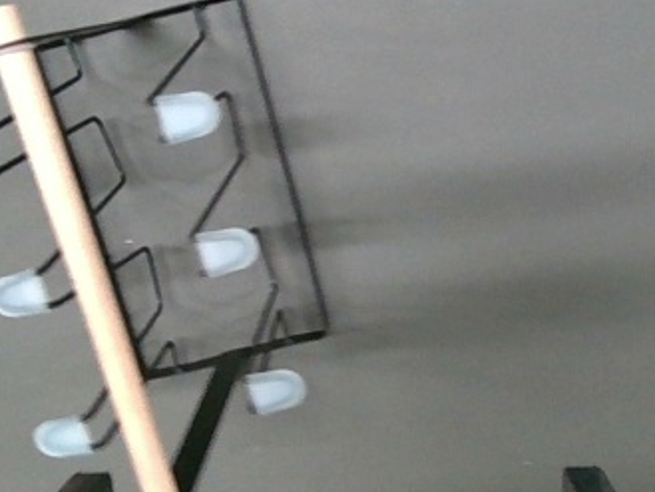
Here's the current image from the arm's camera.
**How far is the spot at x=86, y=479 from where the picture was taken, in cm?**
15 cm.

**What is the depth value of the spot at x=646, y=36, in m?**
0.45 m.

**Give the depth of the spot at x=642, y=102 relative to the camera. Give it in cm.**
46 cm.

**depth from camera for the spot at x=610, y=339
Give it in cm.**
51 cm.

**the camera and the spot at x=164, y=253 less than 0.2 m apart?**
No.

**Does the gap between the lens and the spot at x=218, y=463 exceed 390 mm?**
Yes.

